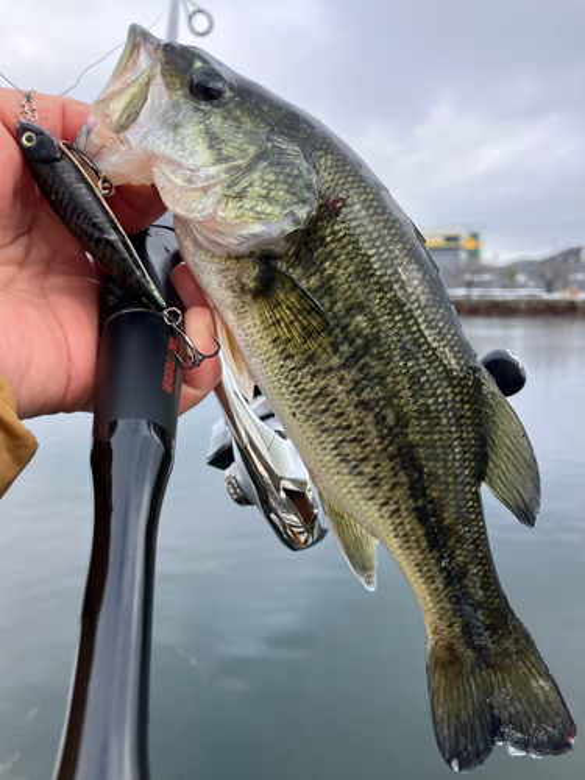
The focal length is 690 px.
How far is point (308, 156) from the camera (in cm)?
22.0
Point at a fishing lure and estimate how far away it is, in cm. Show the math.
Position in the image: (94, 217)
Edge pixels: (19, 114), (200, 364)
Apparent size = √((200 − 19)² + (364 − 114)²) = 309 px
True size ≈ 8.5 cm
Distance = focal length × true size / apparent size = 690 × 8.5 / 309 = 19.0 cm
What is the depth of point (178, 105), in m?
0.211
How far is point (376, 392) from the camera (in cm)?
21.9
